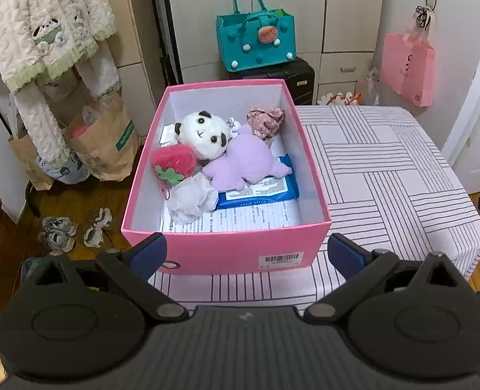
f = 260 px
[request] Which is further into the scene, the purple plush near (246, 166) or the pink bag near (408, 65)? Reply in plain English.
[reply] The pink bag is deeper.
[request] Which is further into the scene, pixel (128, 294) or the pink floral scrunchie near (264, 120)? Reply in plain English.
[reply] The pink floral scrunchie near (264, 120) is deeper.
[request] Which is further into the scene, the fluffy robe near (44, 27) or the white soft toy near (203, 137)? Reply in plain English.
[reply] The fluffy robe is deeper.
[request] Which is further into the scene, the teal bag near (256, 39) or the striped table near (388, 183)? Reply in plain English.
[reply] The teal bag is deeper.
